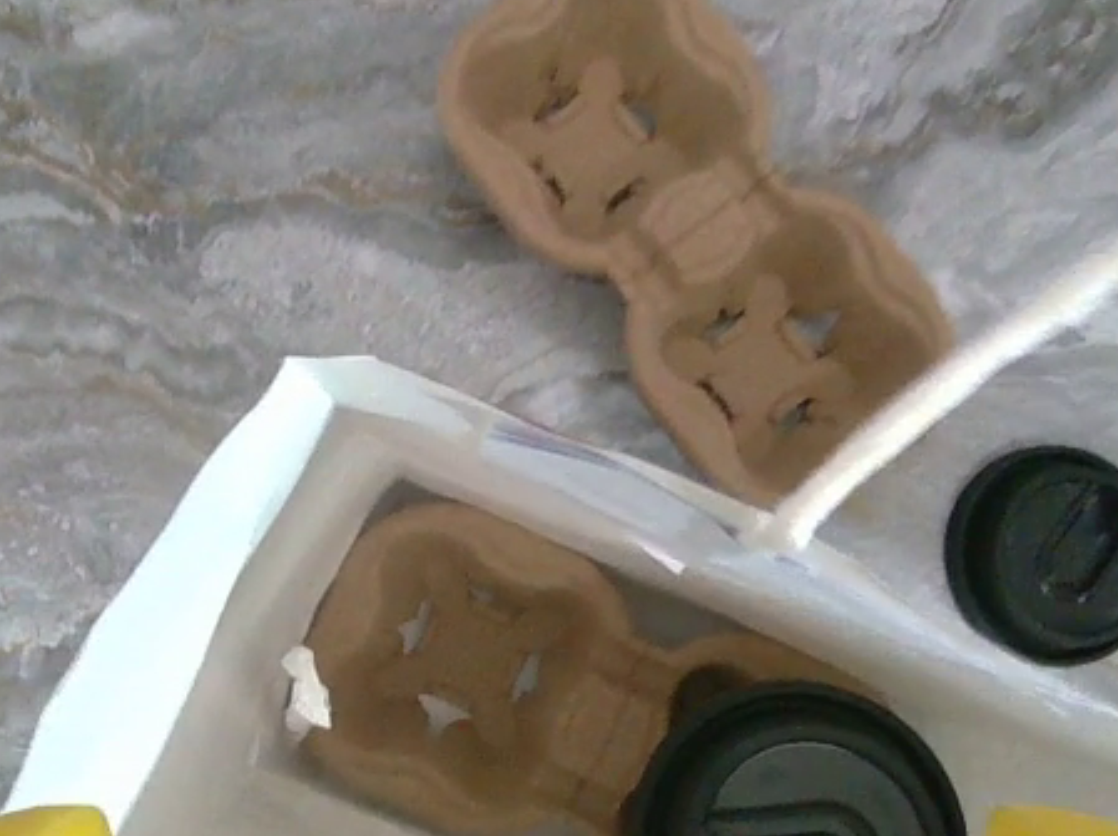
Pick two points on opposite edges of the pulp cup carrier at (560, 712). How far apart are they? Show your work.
Physical span ≈ 9.2 cm
Edge pixels: (508, 831), (616, 588)
Span in the image = √((616 - 508)² + (831 - 588)²) = 266 px
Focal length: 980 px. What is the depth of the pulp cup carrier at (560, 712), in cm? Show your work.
Distance from the camera = focal length · physical span / span in the image = 980 · 9.2 / 266 = 33.9 cm
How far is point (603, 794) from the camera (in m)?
0.338
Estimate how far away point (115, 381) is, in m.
0.378
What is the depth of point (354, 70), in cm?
39.2
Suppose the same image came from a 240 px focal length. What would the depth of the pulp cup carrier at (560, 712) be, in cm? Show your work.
Distance from the camera = focal length · physical span / span in the image = 240 · 9.2 / 266 = 8.3 cm
